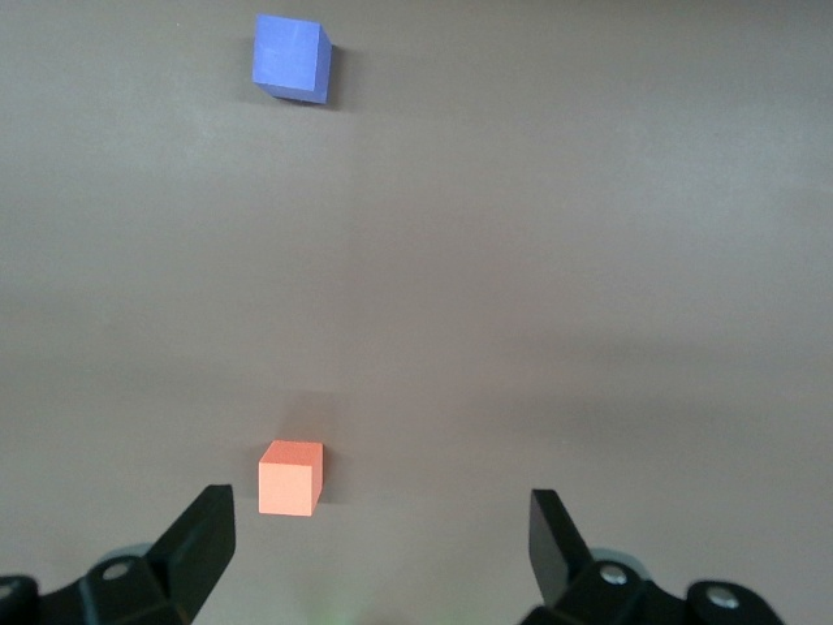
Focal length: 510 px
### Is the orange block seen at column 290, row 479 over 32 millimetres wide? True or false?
true

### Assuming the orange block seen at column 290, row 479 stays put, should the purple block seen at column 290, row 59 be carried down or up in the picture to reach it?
down

